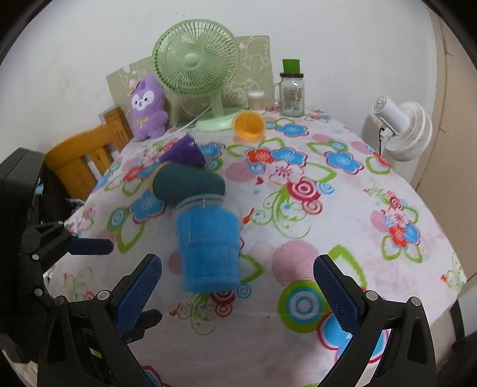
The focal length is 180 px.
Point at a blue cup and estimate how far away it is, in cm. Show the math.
Pixel: (207, 225)
Endpoints: (178, 248), (239, 238)
Apparent span = sqrt((239 - 178)^2 + (248 - 238)^2) = 62 px
Real span: about 5.9 cm
Depth = focal length * real span / apparent span = 180 * 5.9 / 62 = 17.1 cm
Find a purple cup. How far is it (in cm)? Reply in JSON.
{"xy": [184, 152], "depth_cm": 30.4}
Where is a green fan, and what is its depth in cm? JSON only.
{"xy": [196, 55], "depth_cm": 30.4}
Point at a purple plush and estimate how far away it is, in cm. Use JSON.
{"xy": [149, 116], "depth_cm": 49.3}
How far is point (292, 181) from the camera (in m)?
0.286
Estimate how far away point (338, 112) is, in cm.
62.2
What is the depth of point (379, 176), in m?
0.267
